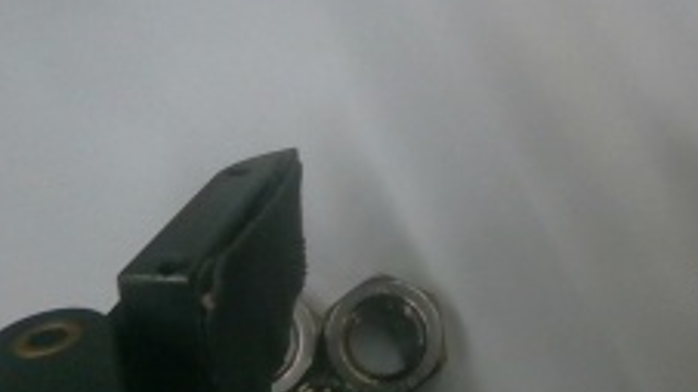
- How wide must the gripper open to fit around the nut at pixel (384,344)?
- 0.022 meters
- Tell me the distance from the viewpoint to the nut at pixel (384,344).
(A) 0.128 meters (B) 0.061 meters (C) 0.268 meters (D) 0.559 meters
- A
